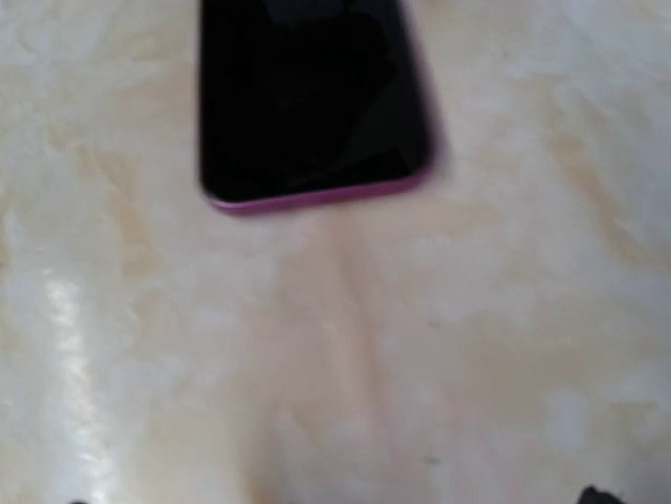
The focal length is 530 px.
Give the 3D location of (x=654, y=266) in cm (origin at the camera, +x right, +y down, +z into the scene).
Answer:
(9.8, 0.4, 14.7)

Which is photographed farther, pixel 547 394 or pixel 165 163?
pixel 165 163

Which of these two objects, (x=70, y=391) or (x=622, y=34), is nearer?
(x=70, y=391)

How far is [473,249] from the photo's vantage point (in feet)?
0.502

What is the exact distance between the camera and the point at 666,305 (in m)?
0.143

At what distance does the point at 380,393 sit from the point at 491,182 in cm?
7.2

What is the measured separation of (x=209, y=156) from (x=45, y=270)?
6.6 cm

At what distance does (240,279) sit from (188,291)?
0.64 inches

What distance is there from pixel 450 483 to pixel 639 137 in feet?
0.409

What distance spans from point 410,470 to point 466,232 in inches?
2.72

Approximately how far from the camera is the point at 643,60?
17.0 cm

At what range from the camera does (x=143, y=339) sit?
0.152 m

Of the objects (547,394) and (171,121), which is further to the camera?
(171,121)

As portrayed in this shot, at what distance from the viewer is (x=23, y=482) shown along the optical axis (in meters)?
0.141

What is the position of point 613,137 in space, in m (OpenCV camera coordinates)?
(0.093, -0.038, 0.161)

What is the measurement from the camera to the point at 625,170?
15.7 centimetres

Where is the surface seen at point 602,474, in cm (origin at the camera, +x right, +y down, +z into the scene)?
(7.4, 6.0, 13.0)

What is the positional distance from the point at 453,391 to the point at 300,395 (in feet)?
0.137

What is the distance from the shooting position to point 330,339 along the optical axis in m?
0.148

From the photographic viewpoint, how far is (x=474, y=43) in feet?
0.581

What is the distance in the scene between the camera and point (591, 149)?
16.0 centimetres
